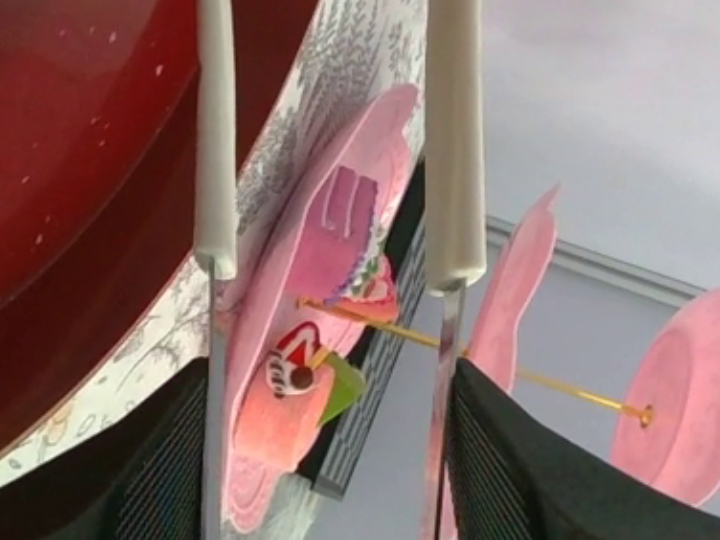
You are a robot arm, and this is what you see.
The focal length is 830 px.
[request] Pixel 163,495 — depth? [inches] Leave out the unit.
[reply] 3.7
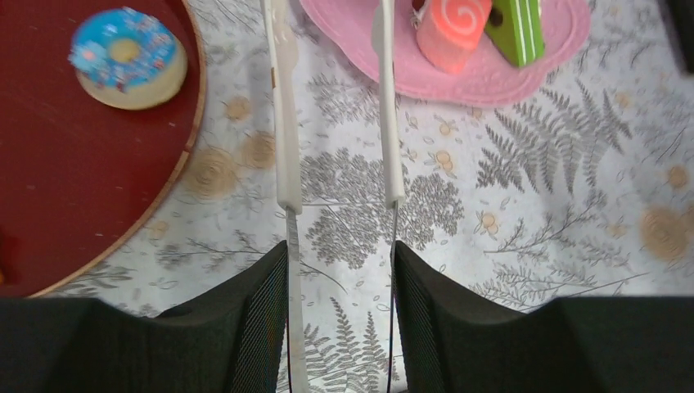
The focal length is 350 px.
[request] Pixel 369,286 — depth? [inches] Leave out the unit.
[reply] 9.9
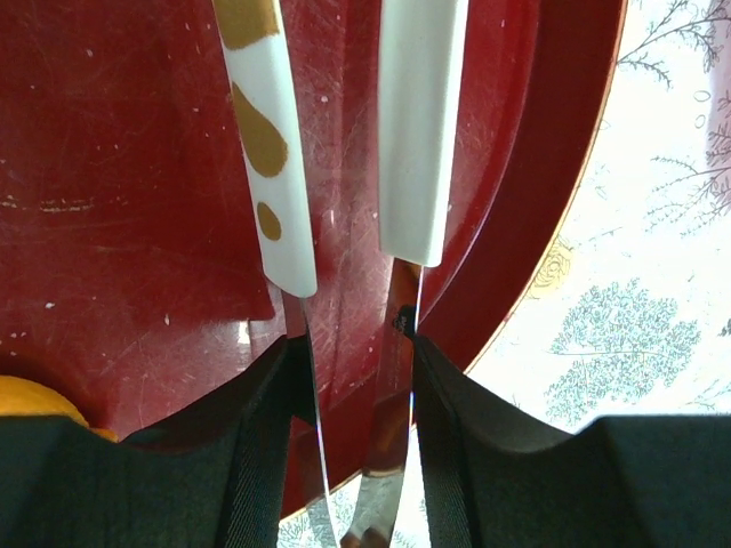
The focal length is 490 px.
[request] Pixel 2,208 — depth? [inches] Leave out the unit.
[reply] 4.6
